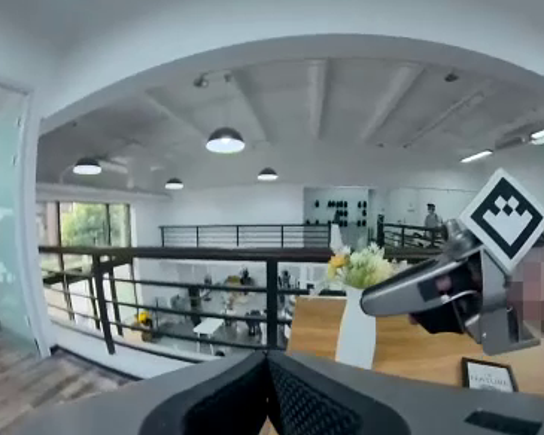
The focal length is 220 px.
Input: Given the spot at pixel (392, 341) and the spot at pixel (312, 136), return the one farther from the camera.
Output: spot at pixel (312, 136)
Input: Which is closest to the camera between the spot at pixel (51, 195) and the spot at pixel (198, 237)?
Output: spot at pixel (51, 195)
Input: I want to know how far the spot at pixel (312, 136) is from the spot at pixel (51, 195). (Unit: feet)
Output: 23.1
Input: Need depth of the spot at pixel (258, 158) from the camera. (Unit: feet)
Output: 23.9
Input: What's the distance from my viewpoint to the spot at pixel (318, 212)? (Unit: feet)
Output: 26.0
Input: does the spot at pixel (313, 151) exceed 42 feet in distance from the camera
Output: No.
